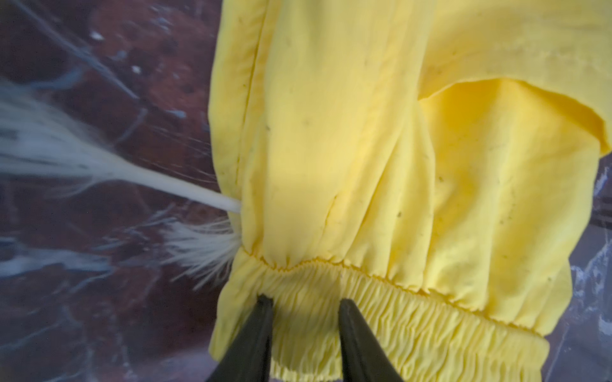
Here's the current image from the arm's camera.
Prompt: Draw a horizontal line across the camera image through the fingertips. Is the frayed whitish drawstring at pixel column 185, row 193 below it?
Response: no

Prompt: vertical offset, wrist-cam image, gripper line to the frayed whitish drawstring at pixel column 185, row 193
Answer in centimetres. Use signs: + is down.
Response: -4.4

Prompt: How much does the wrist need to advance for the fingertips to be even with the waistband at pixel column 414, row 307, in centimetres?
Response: 0.7

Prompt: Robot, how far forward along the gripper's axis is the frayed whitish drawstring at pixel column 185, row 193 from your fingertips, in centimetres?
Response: 2.2

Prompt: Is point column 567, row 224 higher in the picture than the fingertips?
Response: yes

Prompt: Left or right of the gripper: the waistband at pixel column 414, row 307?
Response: right

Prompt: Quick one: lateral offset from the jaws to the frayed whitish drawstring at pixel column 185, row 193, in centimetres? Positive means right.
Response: -5.3

